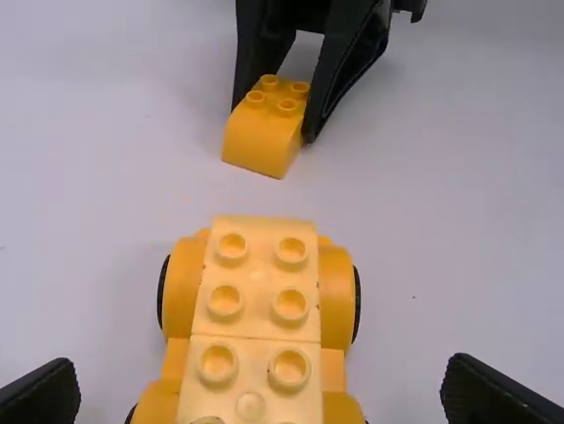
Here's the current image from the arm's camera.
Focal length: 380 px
hand lined up w/ the pale yellow block located at (258, 289) to within 3 centimetres? Yes or no?
Answer:
Yes.
How far forward, along the gripper's axis, is the pale yellow block located at (258, 289) from the tips of the jaws, in centimeters? Reply in plain English.
Answer:
Something like 1.4 centimetres.
